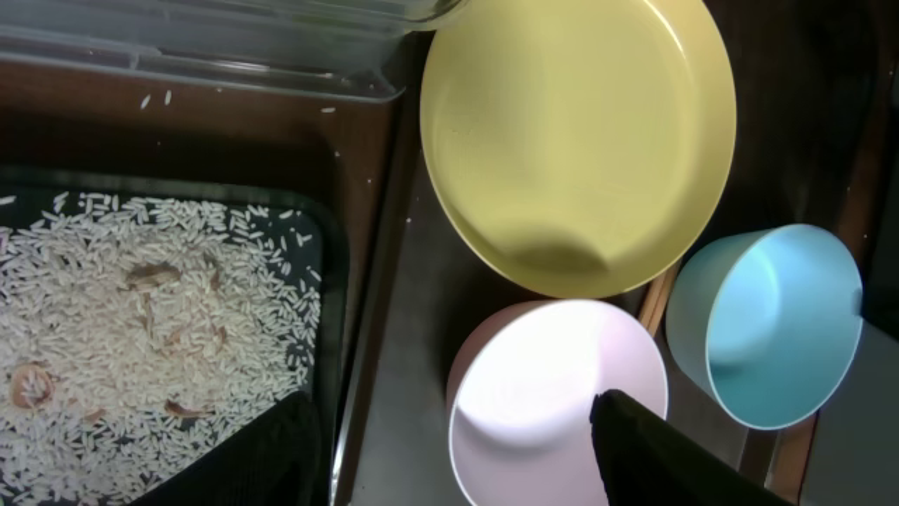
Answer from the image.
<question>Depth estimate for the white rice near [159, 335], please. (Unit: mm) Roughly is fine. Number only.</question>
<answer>203</answer>
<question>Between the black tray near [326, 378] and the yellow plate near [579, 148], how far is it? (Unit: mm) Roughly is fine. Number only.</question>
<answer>184</answer>
